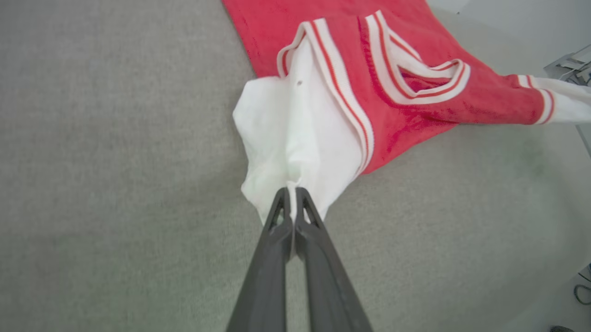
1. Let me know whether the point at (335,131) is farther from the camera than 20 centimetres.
No
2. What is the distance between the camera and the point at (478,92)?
About 23.0 centimetres
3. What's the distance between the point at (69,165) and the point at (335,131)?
About 17.7 centimetres
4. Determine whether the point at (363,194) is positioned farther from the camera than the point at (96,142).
Yes
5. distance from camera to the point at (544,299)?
About 24.6 centimetres
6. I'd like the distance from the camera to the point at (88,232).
About 13.9 centimetres
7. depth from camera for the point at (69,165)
About 14.5 centimetres
